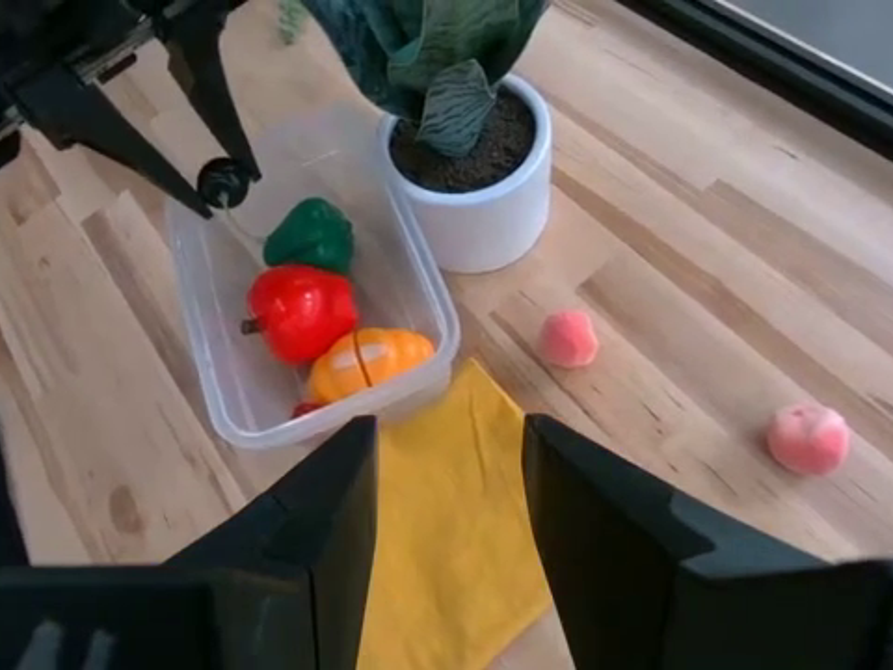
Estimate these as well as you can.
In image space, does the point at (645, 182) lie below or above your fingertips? above
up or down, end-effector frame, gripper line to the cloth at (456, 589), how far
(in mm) down: 165
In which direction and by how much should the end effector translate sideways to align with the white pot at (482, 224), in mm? right: 32
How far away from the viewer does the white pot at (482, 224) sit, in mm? 324
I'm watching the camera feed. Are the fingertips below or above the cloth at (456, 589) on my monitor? above
